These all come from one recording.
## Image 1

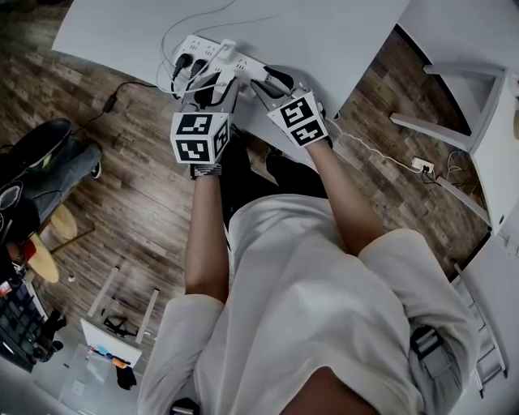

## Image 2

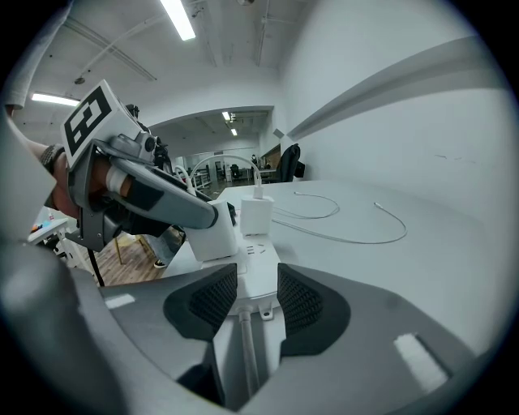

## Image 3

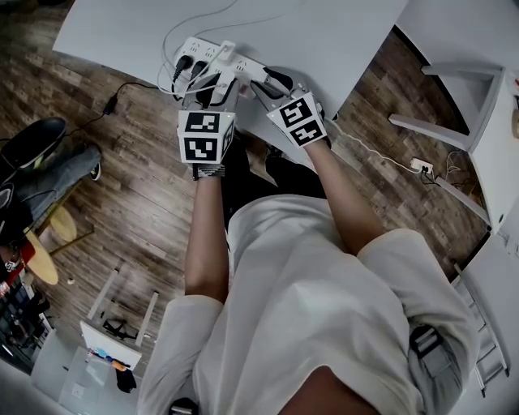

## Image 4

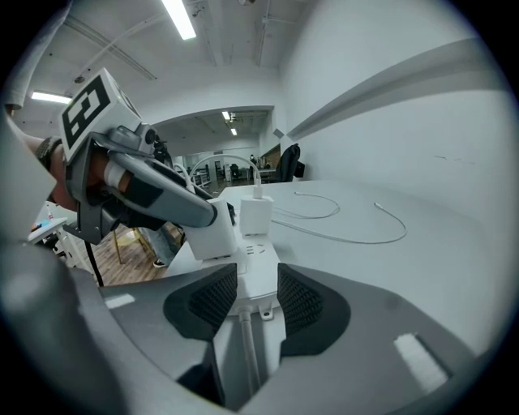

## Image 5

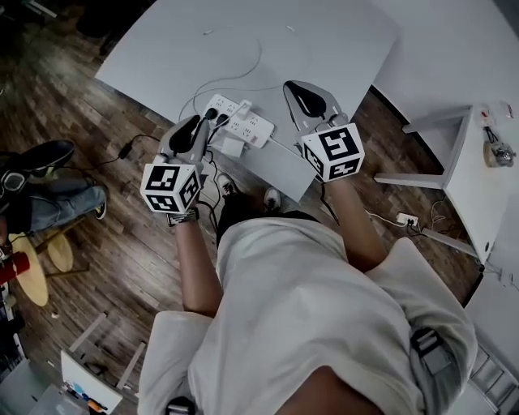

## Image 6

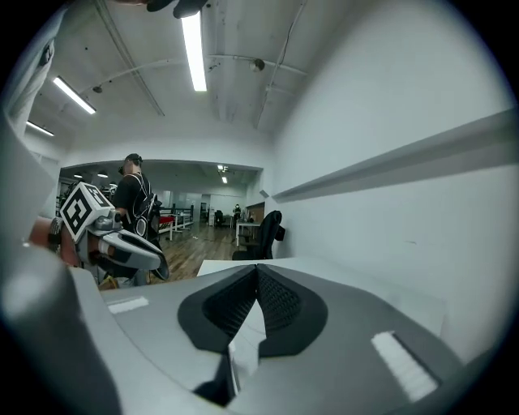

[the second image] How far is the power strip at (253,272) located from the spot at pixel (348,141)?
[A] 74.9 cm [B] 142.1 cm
[B]
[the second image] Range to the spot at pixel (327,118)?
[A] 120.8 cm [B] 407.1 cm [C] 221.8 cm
[A]
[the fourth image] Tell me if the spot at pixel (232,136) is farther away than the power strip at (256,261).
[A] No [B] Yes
[B]
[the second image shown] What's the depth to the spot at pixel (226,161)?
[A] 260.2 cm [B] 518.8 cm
[B]
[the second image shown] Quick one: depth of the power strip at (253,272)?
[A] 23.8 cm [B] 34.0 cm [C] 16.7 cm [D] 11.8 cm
[D]
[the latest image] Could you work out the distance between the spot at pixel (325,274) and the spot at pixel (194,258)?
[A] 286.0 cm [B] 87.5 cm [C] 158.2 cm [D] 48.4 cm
[A]
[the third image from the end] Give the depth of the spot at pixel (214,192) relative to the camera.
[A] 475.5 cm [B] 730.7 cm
[A]
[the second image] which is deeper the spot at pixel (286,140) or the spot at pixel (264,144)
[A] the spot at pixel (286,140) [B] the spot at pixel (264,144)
[B]
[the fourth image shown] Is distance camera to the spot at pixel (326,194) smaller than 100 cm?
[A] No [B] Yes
[B]
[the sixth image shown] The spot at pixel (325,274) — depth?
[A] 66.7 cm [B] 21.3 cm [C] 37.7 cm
[A]
